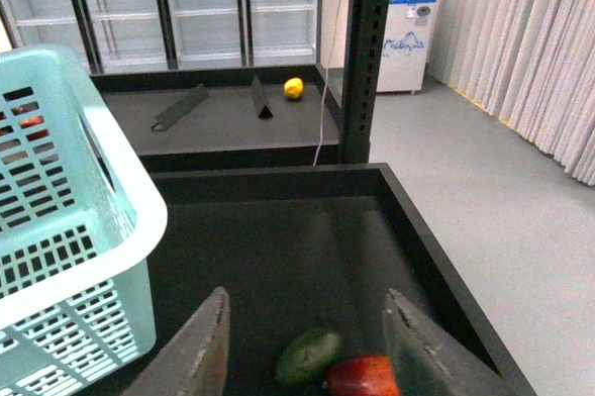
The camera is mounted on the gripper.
Prompt: Say the move that gets the fingers lined up with the dark green fruit at column 315, row 350. [m]
Response: Right 0.046 meters, then down 0.332 meters.

Prompt: If the end effector should aim straight at the dark red elongated fruit at column 360, row 383, what in-plane move is needed (m)?
Response: Right 0.093 meters, then down 0.331 meters.

Prompt: How much distance separates the camera from the dark green fruit at column 315, row 350 (m)?
Response: 0.506 meters.

Prompt: How much farther forward along the gripper's pointing direction is the dark red elongated fruit at column 360, row 383 than the fingertips (m)?
Response: 0.226 meters.

